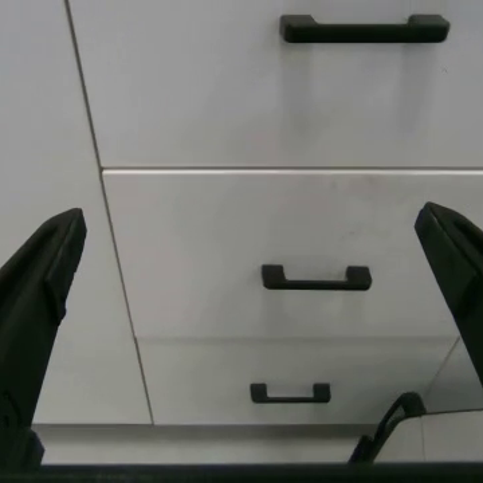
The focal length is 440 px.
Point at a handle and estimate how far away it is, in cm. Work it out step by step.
Location: (425, 28)
Edge pixels: (281, 28), (448, 28)
Size in the image = 448 - 281 = 167 px
Actual size ≈ 10.4 cm
Distance from the camera = focal length * actual size / size in the image = 440 * 10.4 / 167 = 27.4 cm
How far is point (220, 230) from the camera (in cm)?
39.1
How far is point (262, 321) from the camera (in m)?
0.472
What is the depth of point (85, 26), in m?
0.284
